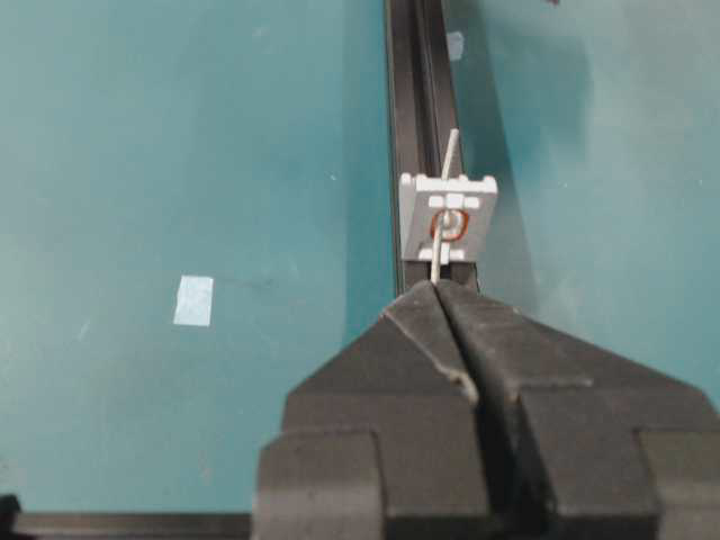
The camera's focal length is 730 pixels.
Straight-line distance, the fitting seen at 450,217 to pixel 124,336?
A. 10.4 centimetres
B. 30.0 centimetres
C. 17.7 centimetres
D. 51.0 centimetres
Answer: A. 10.4 centimetres
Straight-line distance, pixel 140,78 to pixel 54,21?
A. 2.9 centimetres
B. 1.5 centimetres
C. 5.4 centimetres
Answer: C. 5.4 centimetres
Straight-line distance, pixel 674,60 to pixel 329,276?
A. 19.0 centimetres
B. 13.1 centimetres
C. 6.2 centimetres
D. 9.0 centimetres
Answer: A. 19.0 centimetres
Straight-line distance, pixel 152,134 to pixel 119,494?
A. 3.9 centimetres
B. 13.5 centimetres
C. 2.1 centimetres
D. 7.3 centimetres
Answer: B. 13.5 centimetres
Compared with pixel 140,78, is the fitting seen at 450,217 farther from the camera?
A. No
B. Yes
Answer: A. No
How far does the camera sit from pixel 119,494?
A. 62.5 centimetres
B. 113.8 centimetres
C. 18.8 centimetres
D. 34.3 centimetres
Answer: C. 18.8 centimetres
